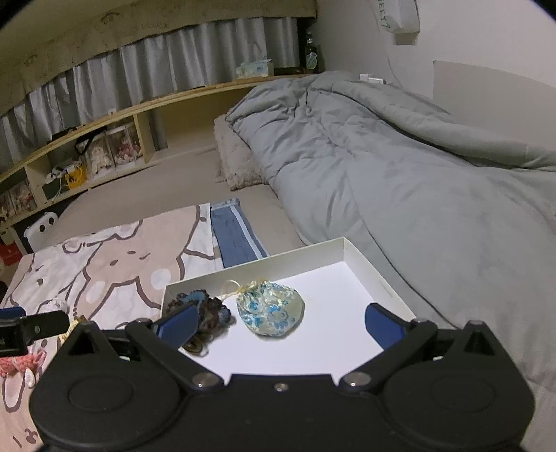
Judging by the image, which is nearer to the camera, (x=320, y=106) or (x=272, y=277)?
(x=272, y=277)

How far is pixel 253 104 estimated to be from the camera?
0.723 meters

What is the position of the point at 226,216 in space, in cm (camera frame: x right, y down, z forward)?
(-13.5, -5.8, 59.8)

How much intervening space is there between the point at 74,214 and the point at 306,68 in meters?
1.294

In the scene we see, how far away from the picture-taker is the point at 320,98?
0.731m

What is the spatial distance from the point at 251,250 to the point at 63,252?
563 millimetres

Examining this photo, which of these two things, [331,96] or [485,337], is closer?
[485,337]

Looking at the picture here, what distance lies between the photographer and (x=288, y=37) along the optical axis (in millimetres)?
1100

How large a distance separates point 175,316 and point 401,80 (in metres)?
1.039

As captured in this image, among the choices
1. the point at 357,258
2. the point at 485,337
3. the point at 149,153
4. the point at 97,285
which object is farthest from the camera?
the point at 149,153

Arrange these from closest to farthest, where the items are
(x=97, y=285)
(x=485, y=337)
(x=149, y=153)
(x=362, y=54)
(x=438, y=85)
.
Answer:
(x=485, y=337) → (x=97, y=285) → (x=438, y=85) → (x=362, y=54) → (x=149, y=153)

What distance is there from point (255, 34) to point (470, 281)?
4.696ft

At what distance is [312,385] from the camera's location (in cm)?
5.4

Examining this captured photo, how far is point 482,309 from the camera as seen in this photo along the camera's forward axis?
19.7 cm

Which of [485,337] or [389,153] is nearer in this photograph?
[485,337]

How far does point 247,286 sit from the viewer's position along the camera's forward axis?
37.7 cm

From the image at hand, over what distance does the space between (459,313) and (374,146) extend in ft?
1.357

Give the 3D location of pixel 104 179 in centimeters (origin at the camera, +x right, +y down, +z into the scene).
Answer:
(-83.3, -29.0, 96.7)

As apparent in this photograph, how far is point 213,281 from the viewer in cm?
38.7

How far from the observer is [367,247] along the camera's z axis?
38.4cm

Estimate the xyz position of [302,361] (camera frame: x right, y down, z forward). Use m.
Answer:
(0.023, 0.148, 0.295)

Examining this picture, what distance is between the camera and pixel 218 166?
0.923 meters

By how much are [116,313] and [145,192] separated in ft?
1.867
